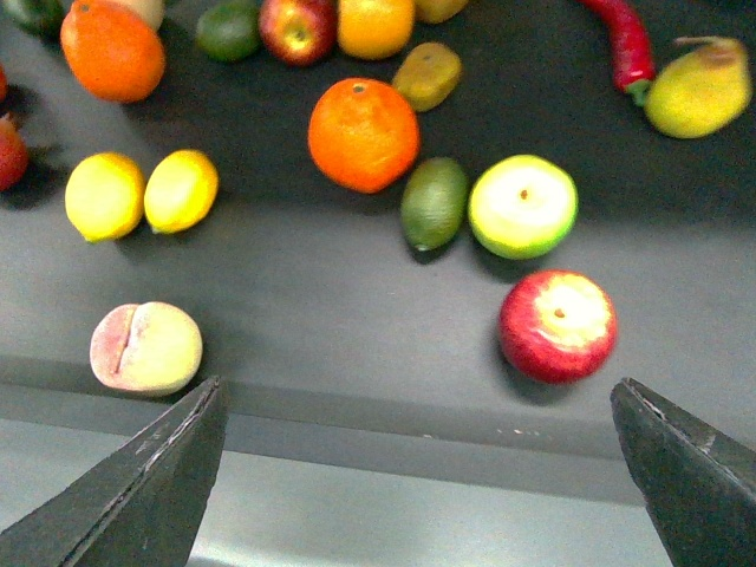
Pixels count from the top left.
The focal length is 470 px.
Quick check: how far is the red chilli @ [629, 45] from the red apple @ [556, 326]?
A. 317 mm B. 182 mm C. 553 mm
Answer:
A
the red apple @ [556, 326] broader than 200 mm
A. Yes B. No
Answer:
B
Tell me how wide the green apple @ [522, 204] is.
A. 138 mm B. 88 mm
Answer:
B
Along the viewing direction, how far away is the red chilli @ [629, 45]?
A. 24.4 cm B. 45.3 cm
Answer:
B
